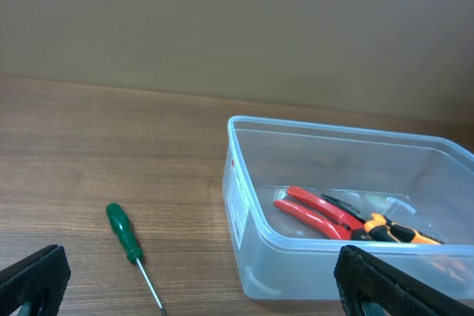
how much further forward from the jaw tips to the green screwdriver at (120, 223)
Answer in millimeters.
157 millimeters
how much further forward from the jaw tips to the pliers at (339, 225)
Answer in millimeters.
193 millimeters
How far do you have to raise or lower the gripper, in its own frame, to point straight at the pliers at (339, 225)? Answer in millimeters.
143 millimeters down
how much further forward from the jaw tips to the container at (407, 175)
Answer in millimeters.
285 millimeters
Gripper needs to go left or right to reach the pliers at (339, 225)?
Right
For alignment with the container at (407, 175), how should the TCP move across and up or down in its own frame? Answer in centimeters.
29.2 centimeters to the right, 12.9 centimeters down
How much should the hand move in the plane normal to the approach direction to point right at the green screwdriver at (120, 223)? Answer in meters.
0.085 meters to the left, 0.112 meters down
